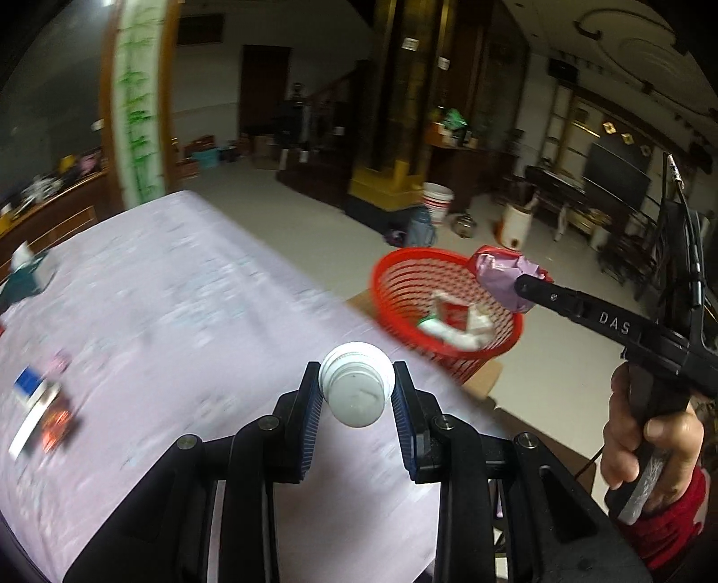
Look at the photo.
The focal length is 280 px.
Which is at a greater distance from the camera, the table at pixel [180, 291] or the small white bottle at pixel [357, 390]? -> the table
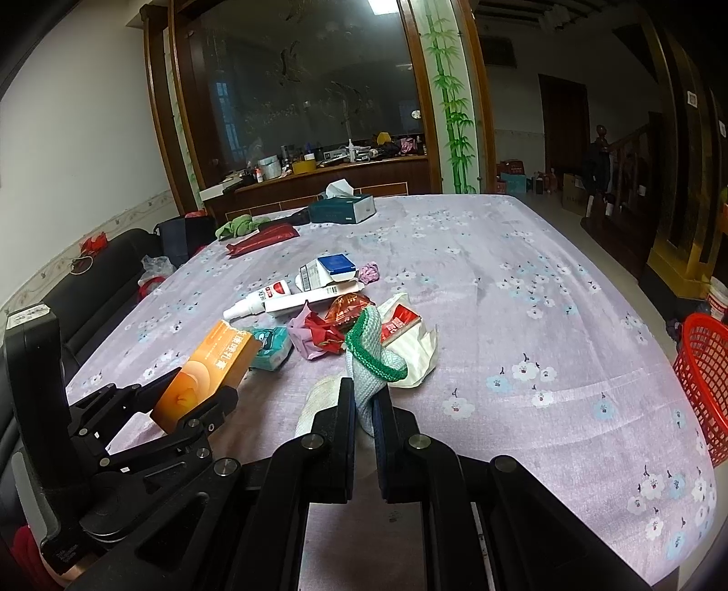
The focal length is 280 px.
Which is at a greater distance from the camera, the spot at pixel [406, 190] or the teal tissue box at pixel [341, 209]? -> the spot at pixel [406, 190]
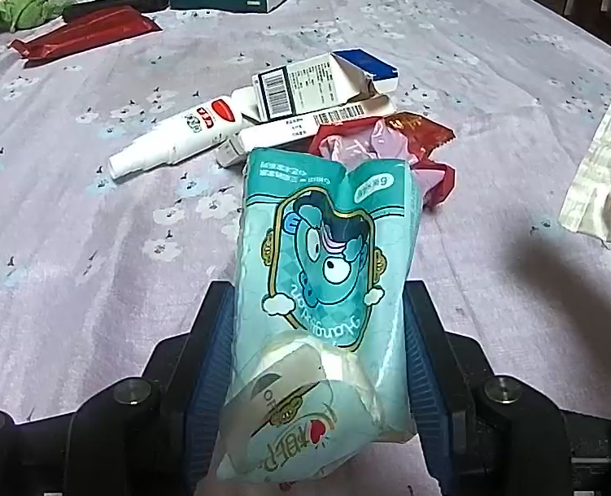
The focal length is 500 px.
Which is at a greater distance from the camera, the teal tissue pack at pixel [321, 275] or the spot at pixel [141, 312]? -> the spot at pixel [141, 312]
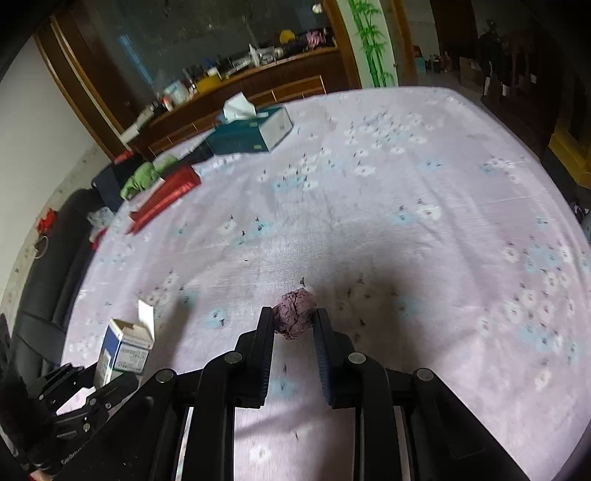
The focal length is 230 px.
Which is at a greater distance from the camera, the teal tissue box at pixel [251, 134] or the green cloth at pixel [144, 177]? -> the green cloth
